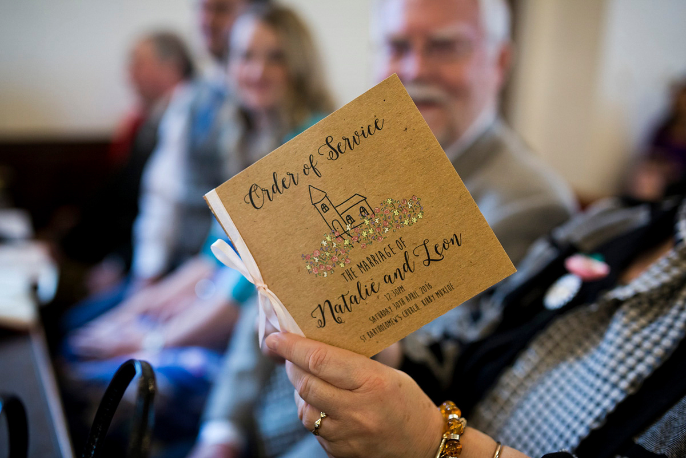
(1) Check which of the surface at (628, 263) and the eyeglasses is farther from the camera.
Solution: the eyeglasses
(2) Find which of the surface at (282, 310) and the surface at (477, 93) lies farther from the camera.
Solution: the surface at (477, 93)
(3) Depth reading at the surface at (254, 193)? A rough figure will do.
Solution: about 357 millimetres
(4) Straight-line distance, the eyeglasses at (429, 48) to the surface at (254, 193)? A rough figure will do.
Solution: about 518 millimetres
